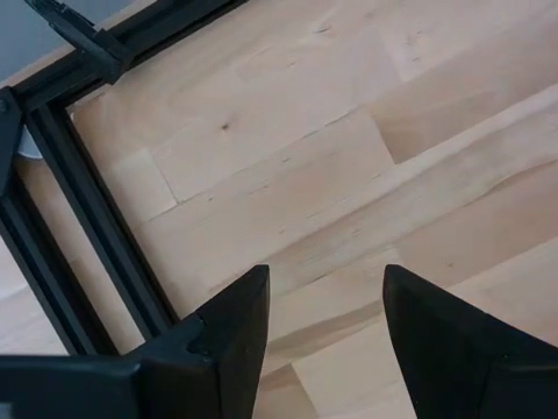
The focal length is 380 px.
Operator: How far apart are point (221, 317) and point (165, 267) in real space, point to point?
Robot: approximately 218 millimetres
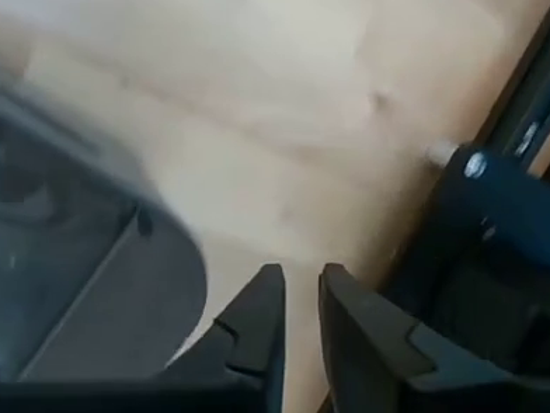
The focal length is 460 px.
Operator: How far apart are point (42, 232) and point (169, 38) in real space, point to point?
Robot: approximately 87 millimetres
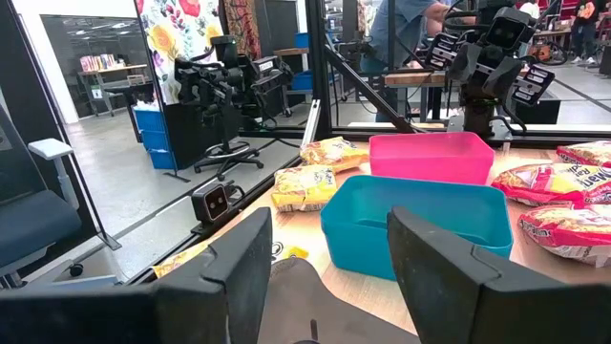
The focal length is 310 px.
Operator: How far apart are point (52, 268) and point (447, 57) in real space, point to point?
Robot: approximately 2183 millimetres
